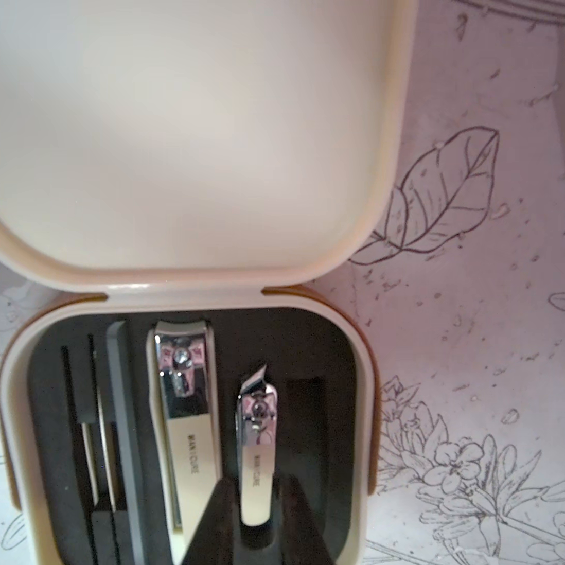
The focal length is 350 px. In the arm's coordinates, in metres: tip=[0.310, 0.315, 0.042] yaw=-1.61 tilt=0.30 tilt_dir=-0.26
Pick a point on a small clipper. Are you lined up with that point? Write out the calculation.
Small clipper: at (259, 395)
Spot straight below the gripper: (256, 465)
Gap right in the picture ≈ 0.001 m
Gap up in the picture ≈ 0.023 m
Picture right, in the arm's axes = (cos(yaw), sin(yaw)) = (cos(-1.61), sin(-1.61)) = (-0.039, -0.999)
Picture up, in the arm's axes = (-sin(yaw), cos(yaw)) = (0.999, -0.039)
Move = gap right × picture right + gap up × picture up = 0.001 × (-0.039, -0.999) + 0.023 × (0.999, -0.039) = (0.023, -0.002) m
New position = tip + move = (0.310, 0.315) + (0.023, -0.002) = (0.333, 0.313) m
Length of the move = √(0.023² + (-0.002)²) = 0.023 m
Lined up (within 0.02 m)? 0.023 ≥ 0.02, so no
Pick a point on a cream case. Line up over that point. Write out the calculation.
Cream case: at (166, 146)
Spot straight below the gripper: (256, 465)
Gap right in the picture ≈ -0.021 m
Gap up in the picture ≈ 0.086 m
Picture right, in the arm's axes = (cos(yaw), sin(yaw)) = (cos(-1.61), sin(-1.61)) = (-0.039, -0.999)
Picture up, in the arm's axes = (-sin(yaw), cos(yaw)) = (0.999, -0.039)
Move = gap right × picture right + gap up × picture up = -0.021 × (-0.039, -0.999) + 0.086 × (0.999, -0.039) = (0.087, 0.018) m
New position = tip + move = (0.310, 0.315) + (0.087, 0.018) = (0.397, 0.333) m
Length of the move = √(0.087² + 0.018²) = 0.089 m
Lined up before the move (within 0.02 m)? 0.089 ≥ 0.02, so no
